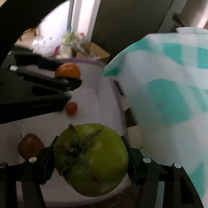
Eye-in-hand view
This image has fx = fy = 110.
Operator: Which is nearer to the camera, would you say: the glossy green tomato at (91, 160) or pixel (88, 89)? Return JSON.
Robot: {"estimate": "glossy green tomato at (91, 160)"}
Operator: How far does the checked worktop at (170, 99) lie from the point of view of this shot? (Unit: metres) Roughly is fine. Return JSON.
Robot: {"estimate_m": 0.11}
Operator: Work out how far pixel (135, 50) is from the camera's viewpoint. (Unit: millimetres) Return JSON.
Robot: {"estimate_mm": 150}
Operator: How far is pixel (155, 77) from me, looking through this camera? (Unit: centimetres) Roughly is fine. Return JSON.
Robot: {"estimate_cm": 12}
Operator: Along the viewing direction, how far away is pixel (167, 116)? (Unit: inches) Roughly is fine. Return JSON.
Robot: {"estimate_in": 4}
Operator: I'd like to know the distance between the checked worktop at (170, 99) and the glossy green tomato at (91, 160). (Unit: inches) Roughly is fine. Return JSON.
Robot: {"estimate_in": 4}
